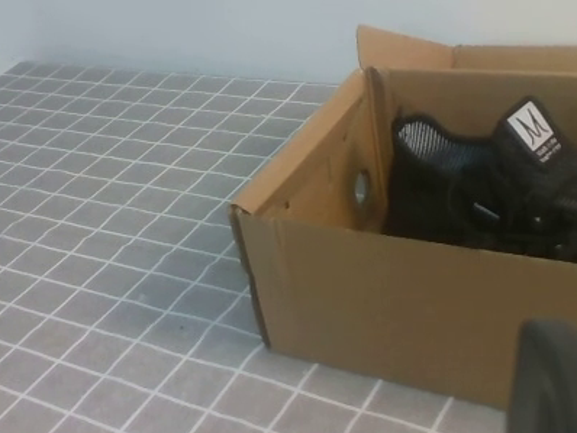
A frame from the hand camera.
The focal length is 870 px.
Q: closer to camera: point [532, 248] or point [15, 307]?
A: point [532, 248]
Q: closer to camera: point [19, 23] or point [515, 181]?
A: point [515, 181]
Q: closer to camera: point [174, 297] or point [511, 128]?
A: point [511, 128]
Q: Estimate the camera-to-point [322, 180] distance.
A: 64.4 centimeters
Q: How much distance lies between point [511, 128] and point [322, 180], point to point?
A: 13.6 centimeters
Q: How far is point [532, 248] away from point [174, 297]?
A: 28.2 centimeters
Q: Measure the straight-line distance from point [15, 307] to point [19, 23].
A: 60.9 centimeters
